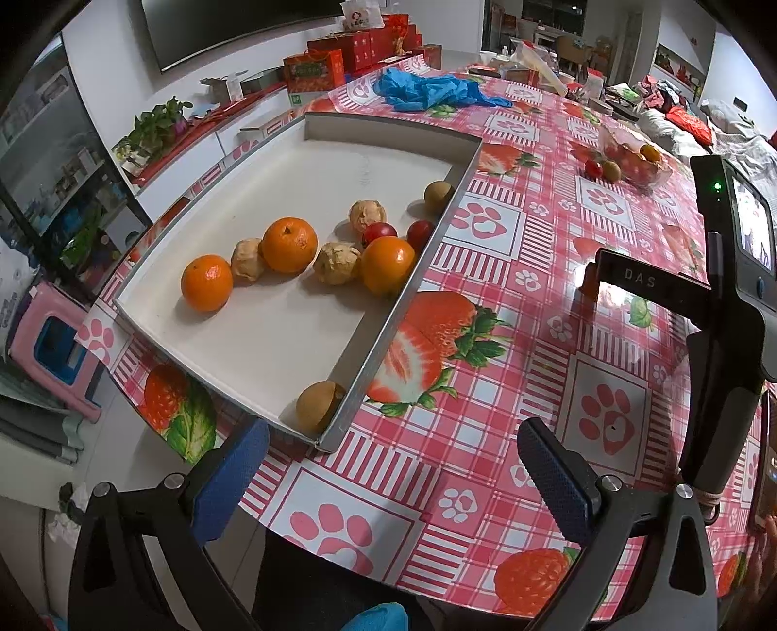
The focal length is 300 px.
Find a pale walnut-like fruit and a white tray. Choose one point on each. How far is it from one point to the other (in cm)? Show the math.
Pale walnut-like fruit: at (335, 266), depth: about 17.2 cm
White tray: at (284, 334), depth: about 17.7 cm
Difference in the image plane: about 5.2 cm
Depth difference = 17.7 - 17.2 = 0.5 cm
Total distance = sqrt(difference in the image plane^2 + depth difference^2) = sqrt(5.2^2 + 0.5^2) = 5.2 cm
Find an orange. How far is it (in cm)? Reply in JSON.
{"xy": [206, 279], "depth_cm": 16.5}
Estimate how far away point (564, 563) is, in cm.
10.6
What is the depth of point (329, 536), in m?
0.12
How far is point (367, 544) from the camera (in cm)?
12.2
